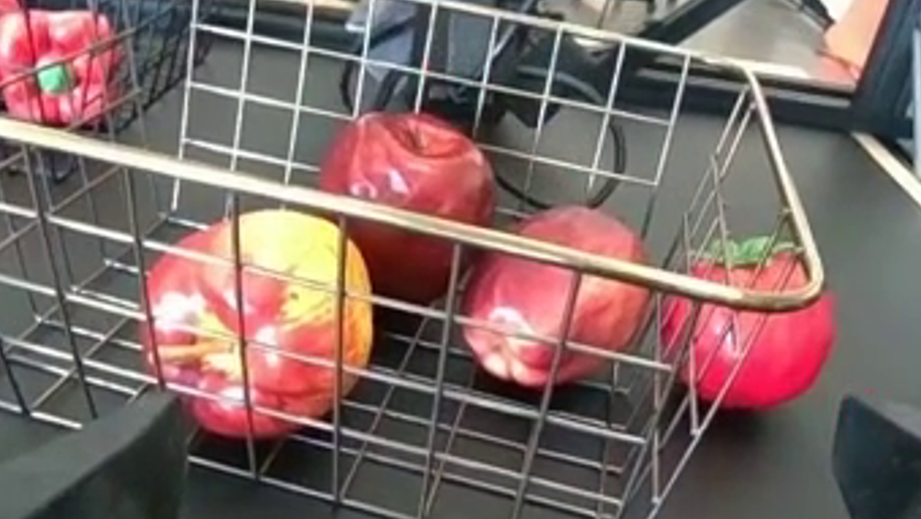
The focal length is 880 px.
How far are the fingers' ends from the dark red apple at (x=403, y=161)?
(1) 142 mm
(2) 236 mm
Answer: 2
